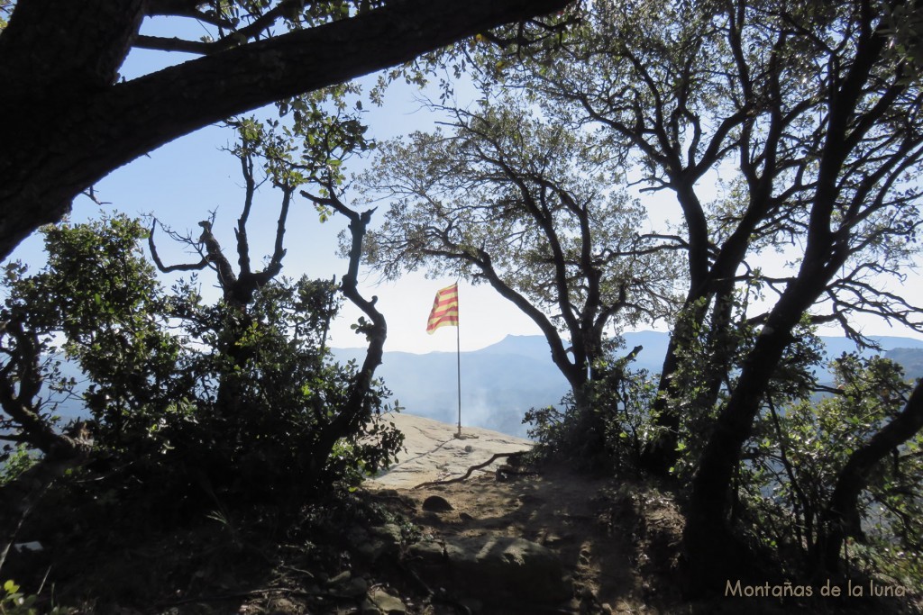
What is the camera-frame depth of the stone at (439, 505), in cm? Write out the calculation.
Edges: (422, 502), (453, 508)
Real span across the view: about 33.7 cm
Apparent span = sqrt((453 - 422)^2 + (508 - 502)^2) = 32 px
Focal length: about 580 px
Depth = focal length * real span / apparent span = 580 * 33.7 / 32 = 610.8 cm
